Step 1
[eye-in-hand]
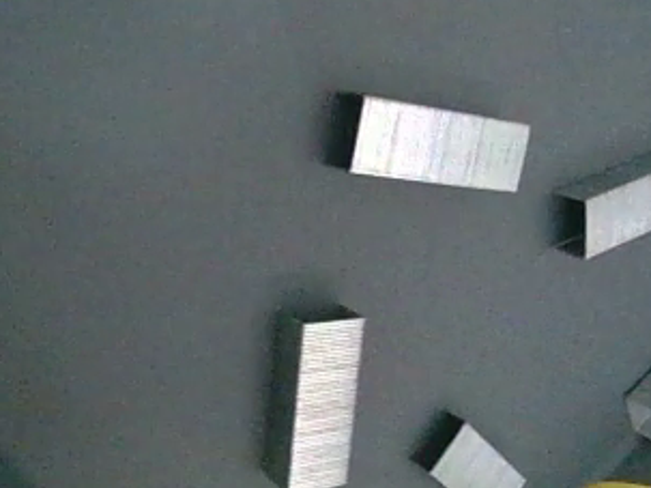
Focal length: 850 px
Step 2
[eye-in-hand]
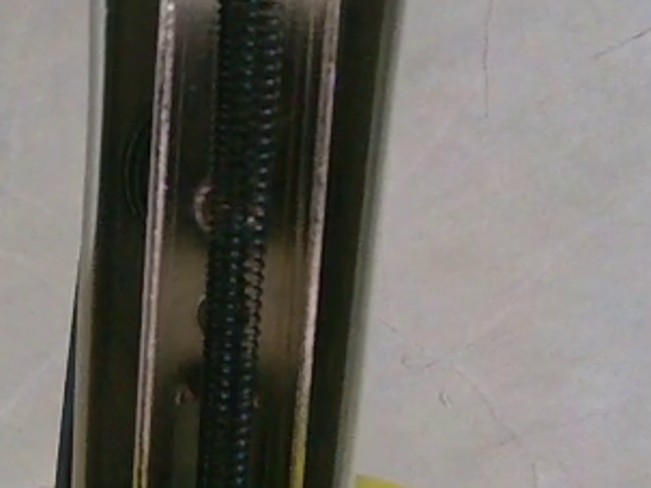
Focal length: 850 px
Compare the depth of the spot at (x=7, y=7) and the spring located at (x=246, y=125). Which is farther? The spot at (x=7, y=7) is the farther one.
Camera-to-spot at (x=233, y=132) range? I'd estimate 6.0 centimetres.
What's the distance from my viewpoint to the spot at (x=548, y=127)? Depth: 14.9 centimetres.
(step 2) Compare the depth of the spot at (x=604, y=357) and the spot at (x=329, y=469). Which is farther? I'd go with the spot at (x=604, y=357).
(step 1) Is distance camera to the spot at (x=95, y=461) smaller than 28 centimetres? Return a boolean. True
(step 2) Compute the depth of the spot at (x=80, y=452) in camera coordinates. The spot at (x=80, y=452) sits about 6.5 centimetres away.
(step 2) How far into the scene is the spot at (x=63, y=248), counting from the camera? About 15.0 centimetres from the camera.
